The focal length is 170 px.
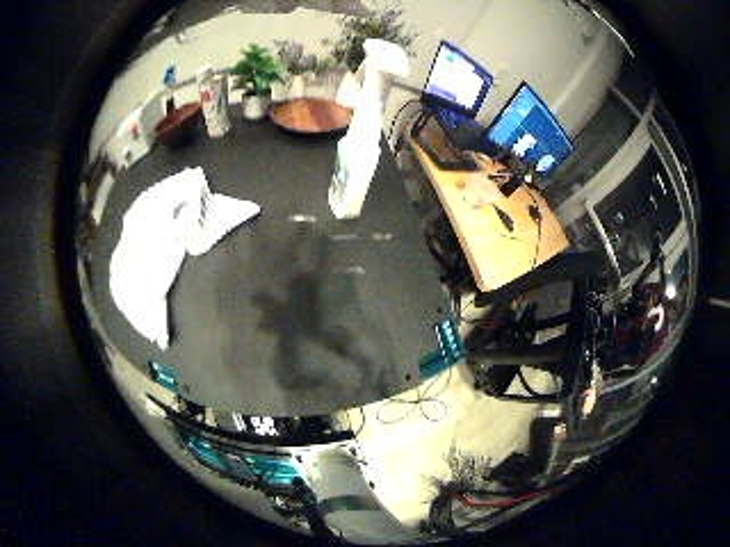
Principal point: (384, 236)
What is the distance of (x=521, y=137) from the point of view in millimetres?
754

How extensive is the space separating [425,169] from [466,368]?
1.358 metres

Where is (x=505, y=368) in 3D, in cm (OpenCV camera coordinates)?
(79.7, 92.9, 79.8)

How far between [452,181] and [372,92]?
49.0 centimetres

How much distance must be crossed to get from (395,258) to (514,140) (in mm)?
1015

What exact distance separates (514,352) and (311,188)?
1074mm

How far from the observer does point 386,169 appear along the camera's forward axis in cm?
46.1

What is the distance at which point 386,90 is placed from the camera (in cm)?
16.4

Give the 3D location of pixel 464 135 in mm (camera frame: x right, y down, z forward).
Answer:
(267, -334, 519)

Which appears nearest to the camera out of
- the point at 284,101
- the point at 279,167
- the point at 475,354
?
the point at 279,167

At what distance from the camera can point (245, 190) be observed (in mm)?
278

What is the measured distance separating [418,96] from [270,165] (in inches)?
28.13

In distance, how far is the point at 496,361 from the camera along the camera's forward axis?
2.174 ft

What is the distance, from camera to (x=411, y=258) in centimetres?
33.9

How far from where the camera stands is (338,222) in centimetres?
32.2

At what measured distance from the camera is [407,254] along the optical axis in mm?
341

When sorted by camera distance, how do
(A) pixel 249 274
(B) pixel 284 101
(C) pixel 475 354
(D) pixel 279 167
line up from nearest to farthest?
(A) pixel 249 274
(D) pixel 279 167
(B) pixel 284 101
(C) pixel 475 354

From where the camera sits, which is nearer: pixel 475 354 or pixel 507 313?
pixel 475 354

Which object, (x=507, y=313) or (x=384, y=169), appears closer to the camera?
(x=384, y=169)

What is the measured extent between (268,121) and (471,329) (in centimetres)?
167.2

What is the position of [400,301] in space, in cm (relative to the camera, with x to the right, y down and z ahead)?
(2.2, 12.3, 28.5)

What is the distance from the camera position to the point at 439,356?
26.4 centimetres
